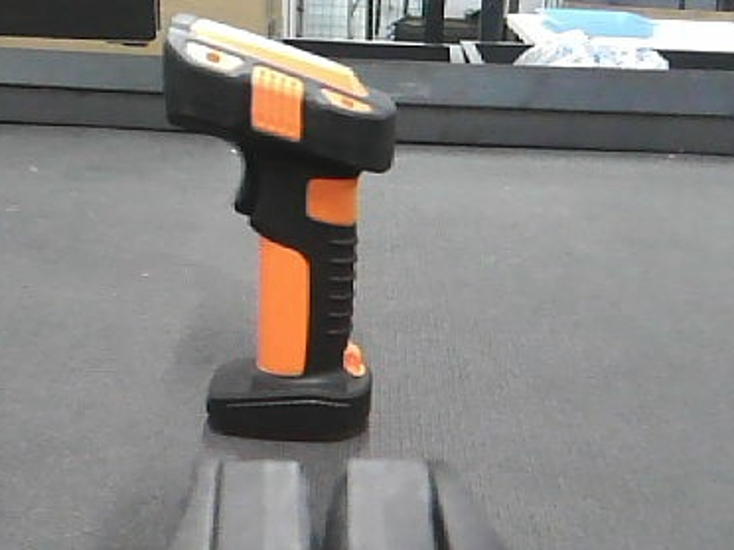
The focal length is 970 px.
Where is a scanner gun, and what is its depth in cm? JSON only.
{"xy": [293, 239], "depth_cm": 41.6}
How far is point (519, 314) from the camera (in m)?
0.592
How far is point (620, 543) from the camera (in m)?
0.380
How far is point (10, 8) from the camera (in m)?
1.040
